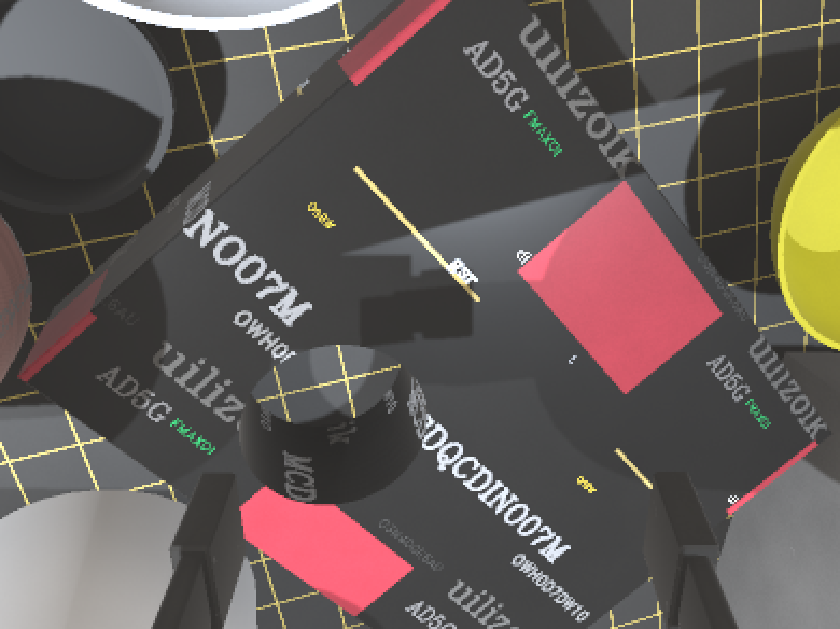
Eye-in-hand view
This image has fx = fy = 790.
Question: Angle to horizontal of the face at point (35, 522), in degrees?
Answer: 90

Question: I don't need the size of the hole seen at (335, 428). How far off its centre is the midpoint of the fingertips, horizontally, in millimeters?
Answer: 27

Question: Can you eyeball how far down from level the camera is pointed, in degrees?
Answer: 62

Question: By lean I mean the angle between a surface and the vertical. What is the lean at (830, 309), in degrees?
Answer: 32

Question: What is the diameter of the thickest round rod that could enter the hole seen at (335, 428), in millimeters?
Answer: 46

